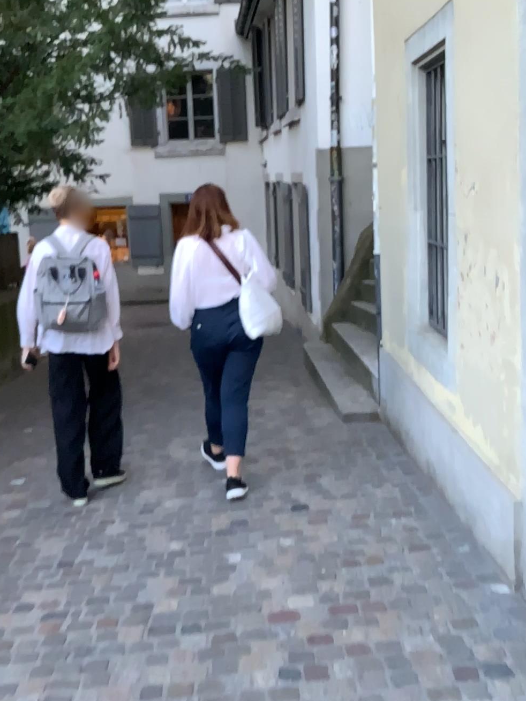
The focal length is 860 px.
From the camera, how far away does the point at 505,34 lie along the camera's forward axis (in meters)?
2.82

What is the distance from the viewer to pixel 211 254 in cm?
452

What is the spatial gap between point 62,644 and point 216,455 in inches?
73.3

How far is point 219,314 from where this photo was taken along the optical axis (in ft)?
14.9

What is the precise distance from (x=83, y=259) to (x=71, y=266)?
78mm

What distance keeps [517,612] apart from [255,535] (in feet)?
4.41

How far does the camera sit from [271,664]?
9.45 ft

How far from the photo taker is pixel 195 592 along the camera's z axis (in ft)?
11.5

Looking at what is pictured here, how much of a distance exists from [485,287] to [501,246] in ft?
1.03

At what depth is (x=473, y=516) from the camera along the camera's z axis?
12.4ft

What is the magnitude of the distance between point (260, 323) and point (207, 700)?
2203mm

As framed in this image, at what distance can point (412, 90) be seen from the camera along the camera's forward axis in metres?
4.66

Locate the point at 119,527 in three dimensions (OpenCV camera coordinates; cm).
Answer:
(-71, 88, 431)

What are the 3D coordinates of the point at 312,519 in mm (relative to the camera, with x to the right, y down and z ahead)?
(237, 815, 4199)

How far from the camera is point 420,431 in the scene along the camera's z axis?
15.8ft

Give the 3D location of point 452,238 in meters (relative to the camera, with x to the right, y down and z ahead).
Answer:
(0.87, -0.51, 3.91)

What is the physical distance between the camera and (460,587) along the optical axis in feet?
10.8
